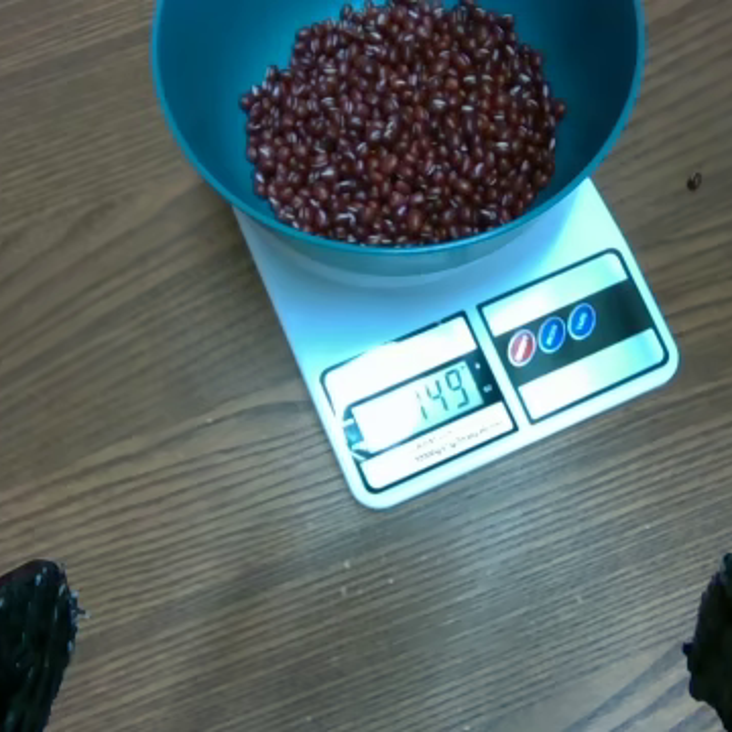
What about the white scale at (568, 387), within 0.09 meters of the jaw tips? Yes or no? no
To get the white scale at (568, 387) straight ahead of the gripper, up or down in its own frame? down
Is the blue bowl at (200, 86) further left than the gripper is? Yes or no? yes
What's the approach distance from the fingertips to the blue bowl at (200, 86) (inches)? 7.8
